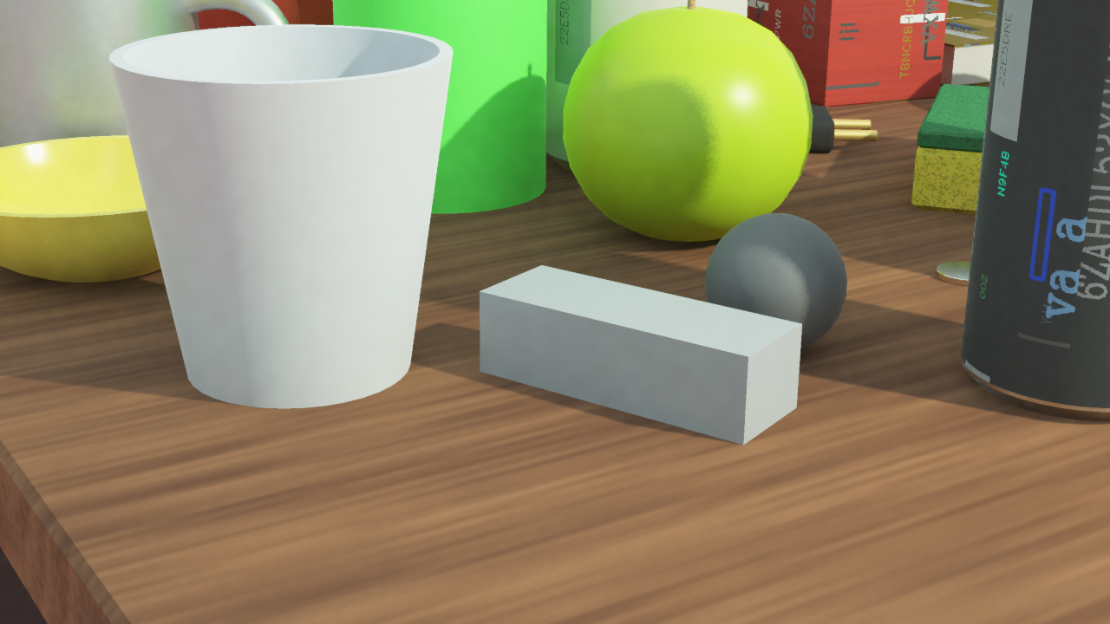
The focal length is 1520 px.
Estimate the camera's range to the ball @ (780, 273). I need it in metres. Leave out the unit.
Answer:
0.367
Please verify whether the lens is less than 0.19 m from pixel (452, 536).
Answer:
no
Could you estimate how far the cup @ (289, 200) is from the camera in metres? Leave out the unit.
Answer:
0.327
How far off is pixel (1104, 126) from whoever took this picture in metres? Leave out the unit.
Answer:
0.323
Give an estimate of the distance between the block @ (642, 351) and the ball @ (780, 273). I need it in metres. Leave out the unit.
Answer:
0.045
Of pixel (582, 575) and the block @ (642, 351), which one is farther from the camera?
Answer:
block @ (642, 351)
